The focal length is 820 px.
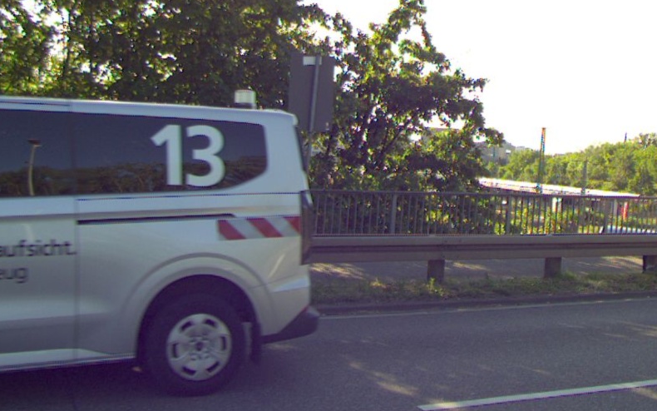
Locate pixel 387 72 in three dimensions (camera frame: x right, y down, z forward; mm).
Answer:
(1211, -2611, 16638)

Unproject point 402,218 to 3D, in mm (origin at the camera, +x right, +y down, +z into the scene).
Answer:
(570, 90, 6242)

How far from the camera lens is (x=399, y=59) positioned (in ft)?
63.4

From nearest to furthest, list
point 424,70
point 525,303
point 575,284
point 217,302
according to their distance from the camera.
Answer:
1. point 217,302
2. point 525,303
3. point 575,284
4. point 424,70

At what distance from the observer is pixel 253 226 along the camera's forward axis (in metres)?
5.76

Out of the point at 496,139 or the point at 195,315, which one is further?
the point at 496,139

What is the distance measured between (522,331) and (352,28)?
9478 millimetres

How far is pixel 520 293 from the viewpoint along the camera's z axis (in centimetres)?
1045

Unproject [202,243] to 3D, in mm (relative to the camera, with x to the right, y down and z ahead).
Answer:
(-837, 240, 5534)

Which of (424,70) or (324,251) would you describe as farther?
(424,70)

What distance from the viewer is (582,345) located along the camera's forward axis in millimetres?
7349

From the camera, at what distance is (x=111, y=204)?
538 centimetres

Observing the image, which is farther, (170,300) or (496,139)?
(496,139)

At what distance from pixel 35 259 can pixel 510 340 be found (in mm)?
4313

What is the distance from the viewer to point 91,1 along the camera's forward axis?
12566 mm

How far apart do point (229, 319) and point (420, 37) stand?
525 inches

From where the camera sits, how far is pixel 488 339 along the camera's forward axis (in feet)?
25.0

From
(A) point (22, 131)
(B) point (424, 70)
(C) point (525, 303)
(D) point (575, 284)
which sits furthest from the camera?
(B) point (424, 70)

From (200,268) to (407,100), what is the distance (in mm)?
12052

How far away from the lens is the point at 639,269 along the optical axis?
39.6ft

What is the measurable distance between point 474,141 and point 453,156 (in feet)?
10.3

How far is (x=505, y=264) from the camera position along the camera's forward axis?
1243 centimetres

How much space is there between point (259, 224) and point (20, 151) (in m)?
1.61
